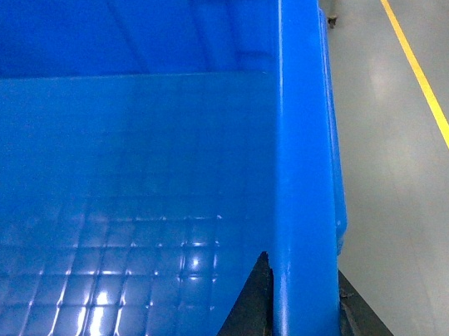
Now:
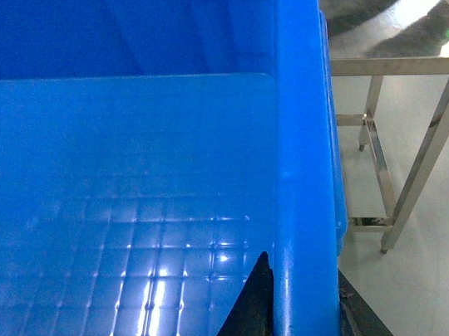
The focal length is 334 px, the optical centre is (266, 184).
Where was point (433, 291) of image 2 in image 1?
[380, 301]
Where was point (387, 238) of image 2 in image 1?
hidden
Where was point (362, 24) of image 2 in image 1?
hidden
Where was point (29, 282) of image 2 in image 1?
out of view
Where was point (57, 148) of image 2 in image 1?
out of view
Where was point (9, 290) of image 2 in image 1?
out of view
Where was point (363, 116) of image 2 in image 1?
hidden
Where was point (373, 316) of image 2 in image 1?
on the gripper
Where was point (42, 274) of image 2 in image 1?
out of view
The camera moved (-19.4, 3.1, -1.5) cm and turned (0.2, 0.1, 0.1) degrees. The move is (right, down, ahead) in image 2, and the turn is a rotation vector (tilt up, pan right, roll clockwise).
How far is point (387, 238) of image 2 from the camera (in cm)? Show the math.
In image 1: hidden, so can't triangulate
Depth ≈ 120.5 cm
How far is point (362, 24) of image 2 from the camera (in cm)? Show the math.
In image 1: hidden, so can't triangulate
Depth ≈ 76.2 cm
